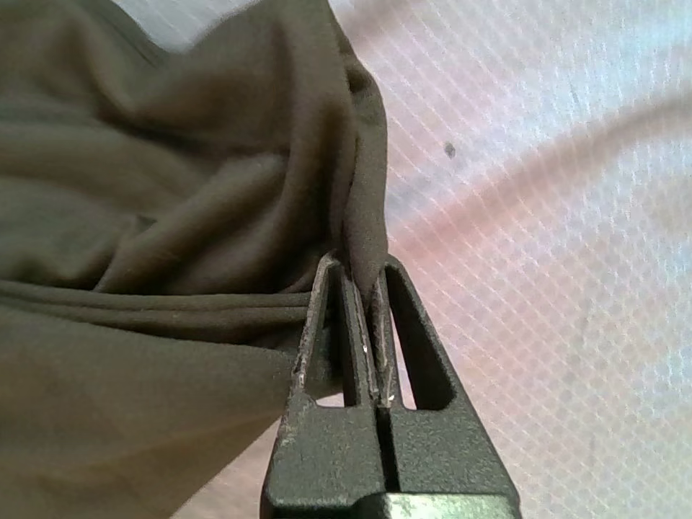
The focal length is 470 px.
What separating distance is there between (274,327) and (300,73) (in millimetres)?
76

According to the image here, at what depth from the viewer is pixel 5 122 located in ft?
0.45

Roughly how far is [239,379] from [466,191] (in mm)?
132

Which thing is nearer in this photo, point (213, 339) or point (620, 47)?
point (213, 339)

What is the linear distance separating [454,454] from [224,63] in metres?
0.12

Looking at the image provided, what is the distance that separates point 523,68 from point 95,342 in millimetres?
209

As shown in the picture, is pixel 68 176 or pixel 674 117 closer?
pixel 68 176

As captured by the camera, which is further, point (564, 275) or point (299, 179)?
point (564, 275)

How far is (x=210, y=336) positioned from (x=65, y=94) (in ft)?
0.29

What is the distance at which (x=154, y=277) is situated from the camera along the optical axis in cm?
14.4

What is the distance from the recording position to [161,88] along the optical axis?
13.8 cm

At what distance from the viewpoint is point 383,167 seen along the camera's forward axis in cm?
13.9

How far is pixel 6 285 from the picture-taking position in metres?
0.14

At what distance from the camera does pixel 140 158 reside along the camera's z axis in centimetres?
14.3

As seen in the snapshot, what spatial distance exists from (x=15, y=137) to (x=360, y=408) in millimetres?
133

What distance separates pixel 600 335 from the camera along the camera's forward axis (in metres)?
0.24

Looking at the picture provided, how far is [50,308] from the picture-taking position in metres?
0.14

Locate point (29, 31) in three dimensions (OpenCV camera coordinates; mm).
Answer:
(-98, -71, 137)

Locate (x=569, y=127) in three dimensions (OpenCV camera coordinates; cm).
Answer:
(10.4, -6.1, 22.1)

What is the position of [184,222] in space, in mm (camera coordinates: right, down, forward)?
(-50, -11, 139)

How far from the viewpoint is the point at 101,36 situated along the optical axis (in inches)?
5.51
